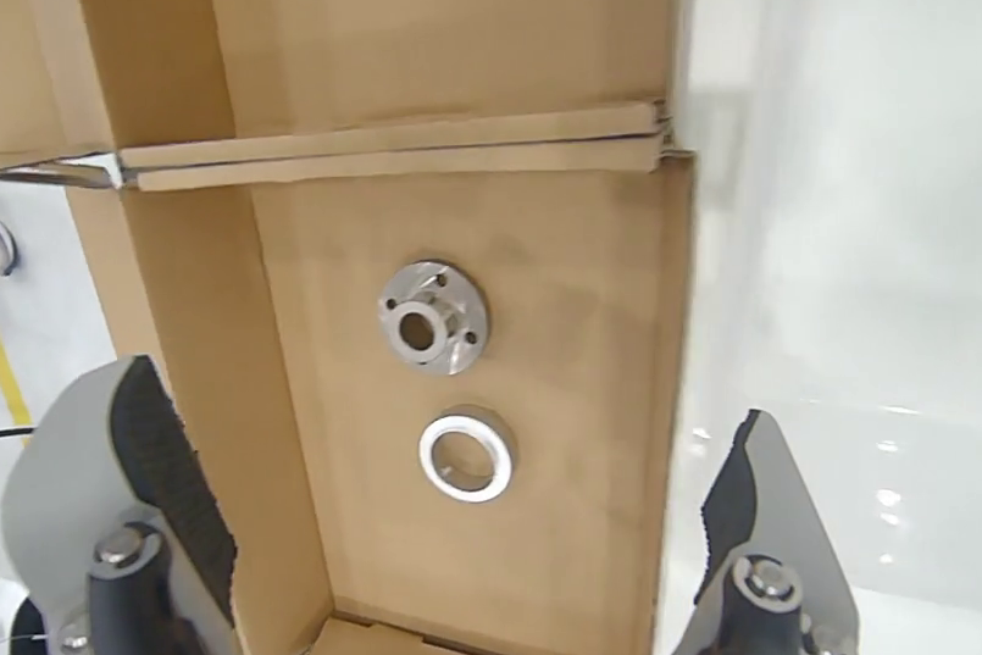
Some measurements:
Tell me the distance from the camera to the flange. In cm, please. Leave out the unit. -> 25.7
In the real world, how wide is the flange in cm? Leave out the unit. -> 4.7
